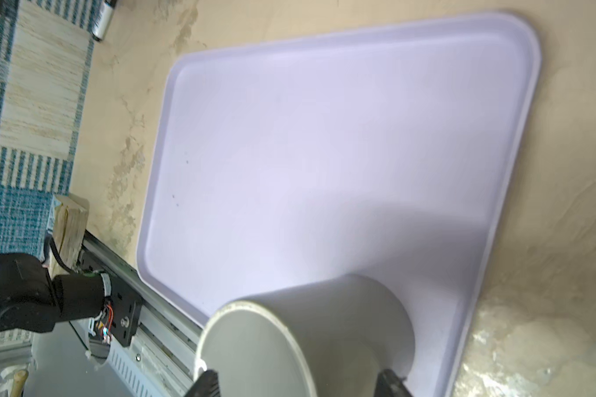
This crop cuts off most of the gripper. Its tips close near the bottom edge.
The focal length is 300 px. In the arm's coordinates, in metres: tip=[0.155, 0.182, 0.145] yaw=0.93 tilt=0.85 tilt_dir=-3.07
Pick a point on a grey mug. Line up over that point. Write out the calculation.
Grey mug: pixel (336, 326)
Spot straight below the gripper: (335, 366)
Error right in the image ≈ -0.007 m
Error up in the image ≈ 0.011 m
Image right, in the arm's axes = (cos(yaw), sin(yaw)) = (cos(0.93), sin(0.93)) = (0.598, 0.802)
Image up, in the arm's axes = (-sin(yaw), cos(yaw)) = (-0.802, 0.598)
Move = error right × image right + error up × image up = -0.007 × (0.598, 0.802) + 0.011 × (-0.802, 0.598) = (-0.013, 0.001) m
Goal = tip + move = (0.155, 0.182) + (-0.013, 0.001) = (0.142, 0.183) m
Length of the move = √((-0.013)² + 0.001²) = 0.013 m
Already lined up (within 0.02 m)? 0.013 < 0.02, so yes
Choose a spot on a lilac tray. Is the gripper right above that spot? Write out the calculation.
Lilac tray: pixel (336, 144)
Spot straight below the gripper: (335, 366)
Error right in the image ≈ -0.049 m
Error up in the image ≈ 0.127 m
Image right, in the arm's axes = (cos(yaw), sin(yaw)) = (cos(0.93), sin(0.93)) = (0.598, 0.802)
Image up, in the arm's axes = (-sin(yaw), cos(yaw)) = (-0.802, 0.598)
Move = error right × image right + error up × image up = -0.049 × (0.598, 0.802) + 0.127 × (-0.802, 0.598) = (-0.131, 0.037) m
Goal = tip + move = (0.155, 0.182) + (-0.131, 0.037) = (0.024, 0.219) m
Length of the move = √((-0.131)² + 0.037²) = 0.136 m
Lined up (within 0.02 m)? 0.136 ≥ 0.02, so no
